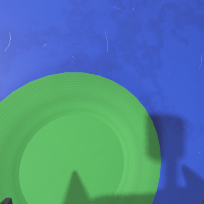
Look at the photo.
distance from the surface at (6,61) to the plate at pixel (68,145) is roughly 9.4 centimeters
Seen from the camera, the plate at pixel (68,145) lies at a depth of 20.5 centimeters.
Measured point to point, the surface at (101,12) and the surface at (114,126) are 12.1 centimeters apart.
